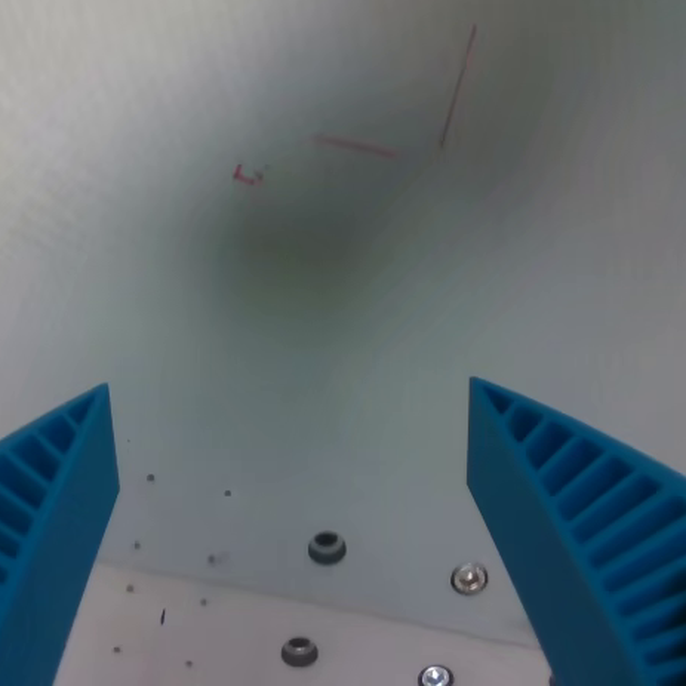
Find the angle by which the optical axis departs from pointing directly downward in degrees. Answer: 22
